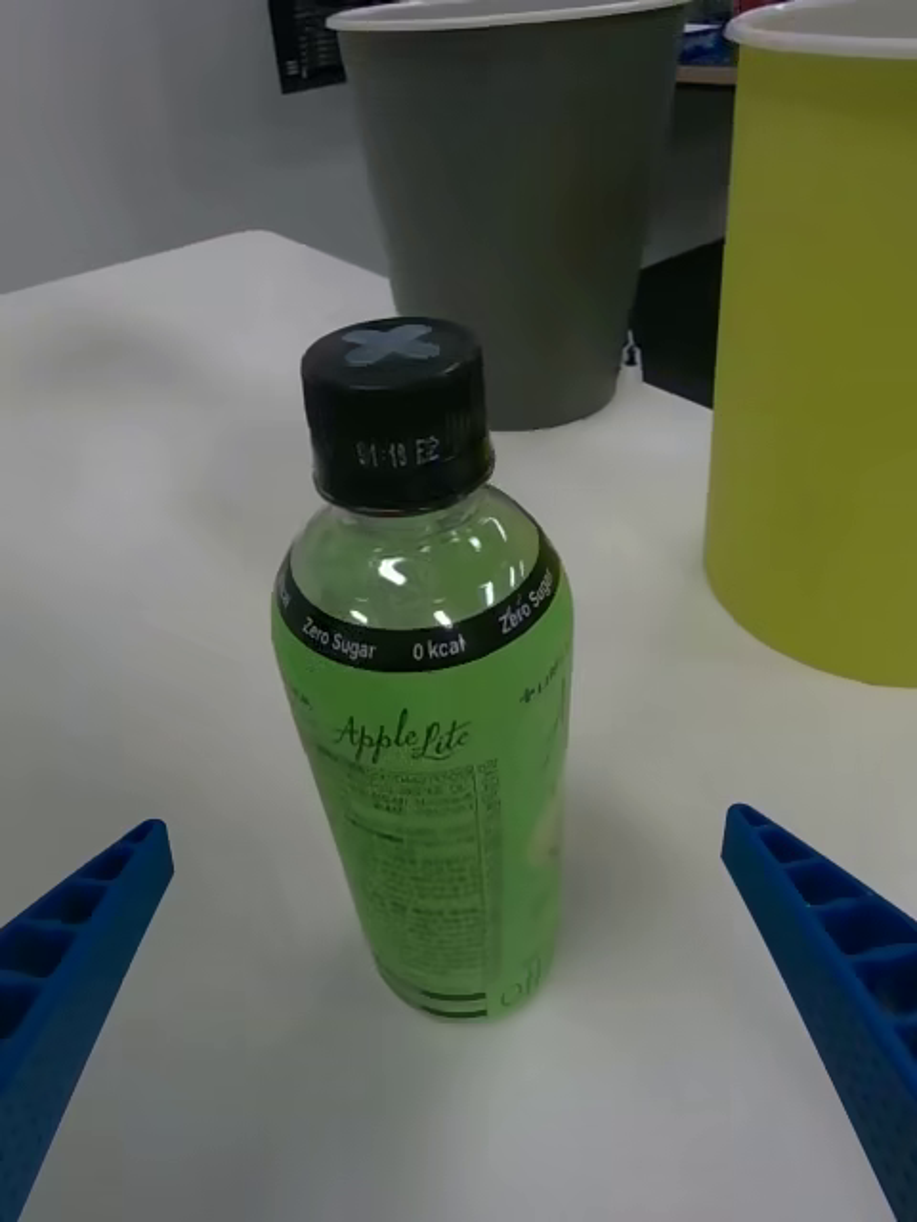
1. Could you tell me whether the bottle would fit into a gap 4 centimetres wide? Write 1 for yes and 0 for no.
0
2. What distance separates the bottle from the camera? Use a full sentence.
The estimated depth of the bottle from the camera is 13.0 centimetres.
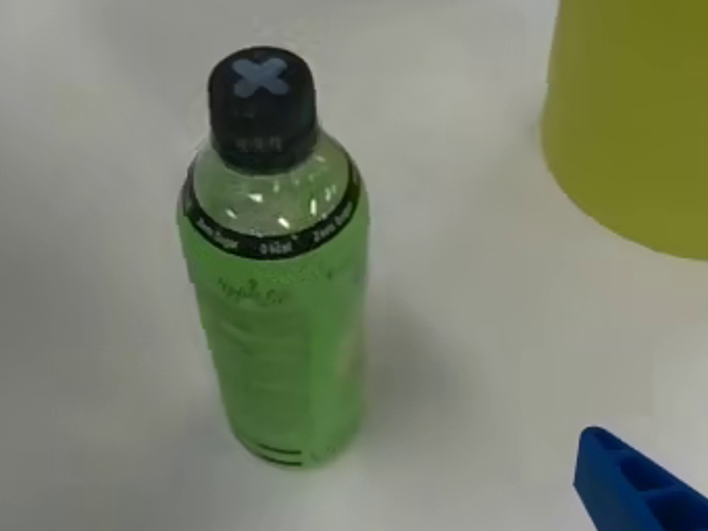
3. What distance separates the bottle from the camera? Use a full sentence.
The estimated depth of the bottle from the camera is 24.2 centimetres.
